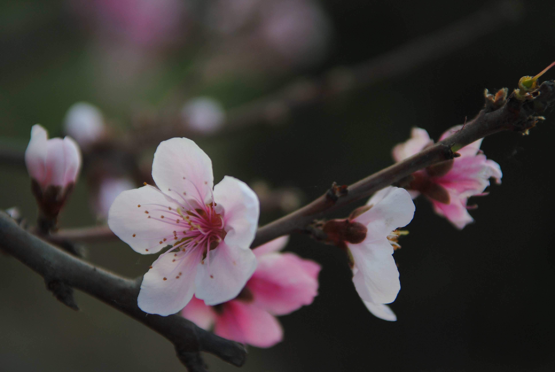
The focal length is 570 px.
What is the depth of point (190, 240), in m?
0.109
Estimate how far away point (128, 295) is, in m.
0.098
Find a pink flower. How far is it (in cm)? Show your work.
Pixel: (187, 229)
Opposite edges: (174, 138), (199, 298)
Span in the image = √((199 − 174)² + (298 − 138)²) = 162 px
True span ≈ 2.9 cm
Depth = focal length × true span ÷ span in the image = 570 × 2.9 ÷ 162 = 10.2 cm
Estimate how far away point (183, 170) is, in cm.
10.2
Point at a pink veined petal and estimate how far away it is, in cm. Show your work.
Pixel: (237, 211)
Opposite edges: (228, 176), (246, 247)
Span in the image = √((246 − 228)² + (247 − 176)²) = 73 px
True span ≈ 1.2 cm
Depth = focal length × true span ÷ span in the image = 570 × 1.2 ÷ 73 = 9.4 cm
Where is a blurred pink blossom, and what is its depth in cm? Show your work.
Pixel: (262, 297)
Opposite edges: (214, 331), (313, 262)
Span in the image = √((313 − 214)² + (331 − 262)²) = 121 px
True span ≈ 2.6 cm
Depth = focal length × true span ÷ span in the image = 570 × 2.6 ÷ 121 = 12.2 cm
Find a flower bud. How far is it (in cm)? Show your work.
Pixel: (51, 172)
Opposite edges: (45, 130), (50, 229)
Span in the image = √((50 − 45)² + (229 − 130)²) = 99 px
True span ≈ 2.0 cm
Depth = focal length × true span ÷ span in the image = 570 × 2.0 ÷ 99 = 11.5 cm
